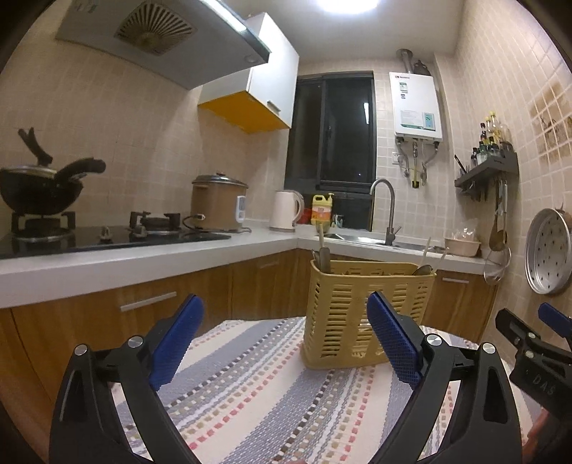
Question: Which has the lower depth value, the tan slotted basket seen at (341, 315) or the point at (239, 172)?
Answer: The tan slotted basket seen at (341, 315)

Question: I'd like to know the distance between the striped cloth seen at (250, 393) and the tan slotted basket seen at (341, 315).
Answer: 153 mm

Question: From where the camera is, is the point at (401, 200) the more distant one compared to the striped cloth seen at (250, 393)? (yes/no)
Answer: Yes

